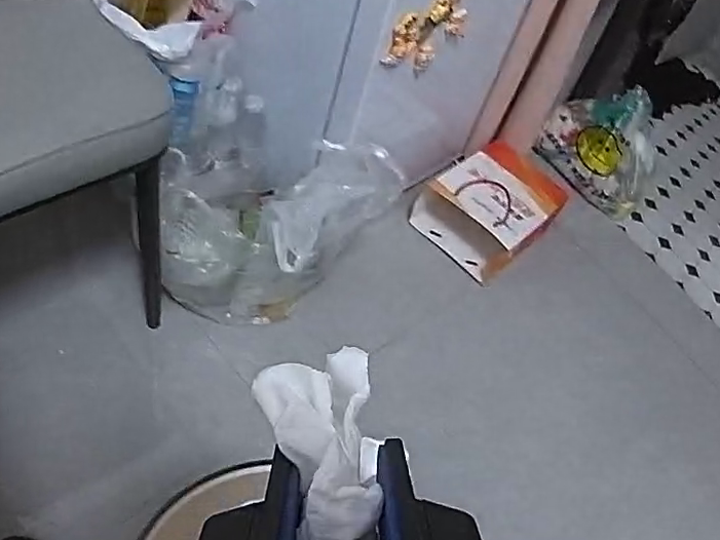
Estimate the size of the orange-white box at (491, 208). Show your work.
Physical size: about 21.4 cm
Edges: (445, 170), (530, 241)
Apparent size = sqrt((530 - 445)^2 + (241 - 170)^2) = 111 px
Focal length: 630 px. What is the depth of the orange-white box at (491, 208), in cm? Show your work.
Depth = focal length * physical size / apparent size = 630 * 21.4 / 111 = 121.5 cm
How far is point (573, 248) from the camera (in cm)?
131.8
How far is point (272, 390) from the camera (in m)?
0.128
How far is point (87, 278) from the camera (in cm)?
100.6
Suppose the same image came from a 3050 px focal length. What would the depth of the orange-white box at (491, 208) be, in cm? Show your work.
Depth = focal length * physical size / apparent size = 3050 * 21.4 / 111 = 588.0 cm
